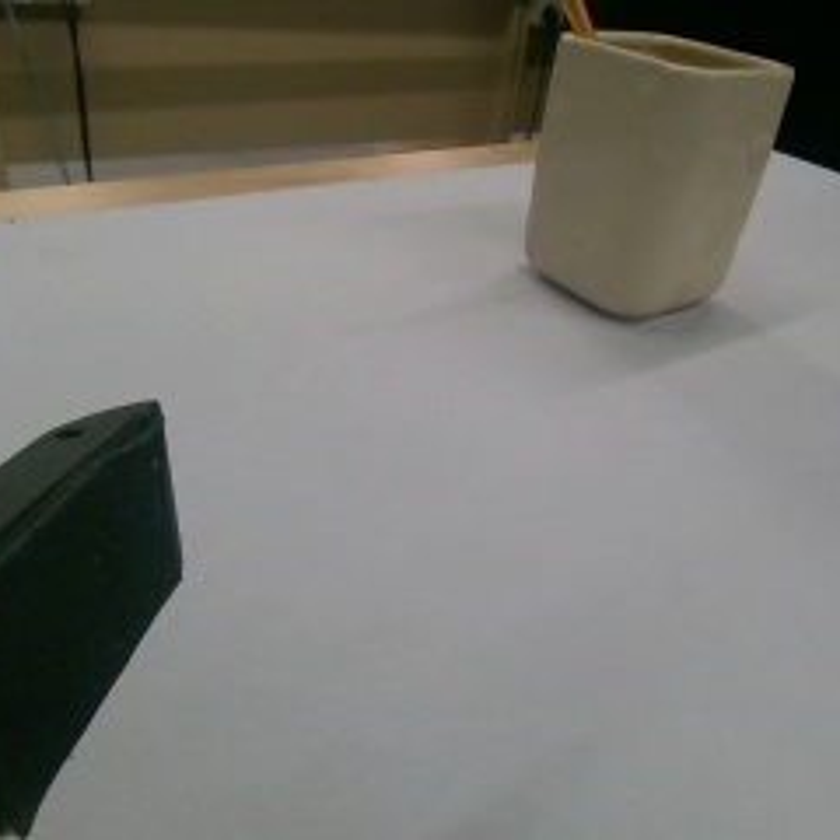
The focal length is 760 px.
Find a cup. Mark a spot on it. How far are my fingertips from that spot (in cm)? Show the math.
Where the fingertips would meet: pixel (540, 433), depth ~ 11.2 cm
Cup: pixel (666, 106), depth ~ 29.1 cm
Forward = object depth - fingertip depth = 29.1 - 11.2 = 17.9 cm
Right of the fingertips ~ 6.5 cm
Down from the fingertips ~ -12.2 cm
Distance = sqrt(forward**2 + right**2 + down**2) = sqrt(17.9**2 + 6.5**2 + (-12.2)**2) = 22.6 cm
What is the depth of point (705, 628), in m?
0.204
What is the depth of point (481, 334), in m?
0.321
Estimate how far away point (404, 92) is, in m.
1.778
